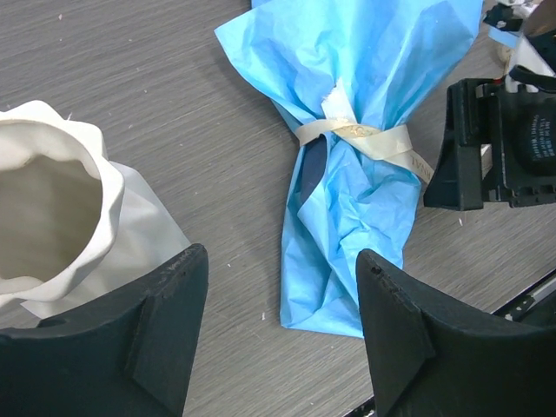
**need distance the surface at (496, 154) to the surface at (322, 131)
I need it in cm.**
Estimated: 14.5 cm.

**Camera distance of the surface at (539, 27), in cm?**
18.4 cm.

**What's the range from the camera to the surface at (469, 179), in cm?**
Approximately 28.9 cm.

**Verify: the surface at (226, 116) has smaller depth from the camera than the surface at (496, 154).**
Nope.

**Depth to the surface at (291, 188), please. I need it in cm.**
About 36.6 cm from the camera.

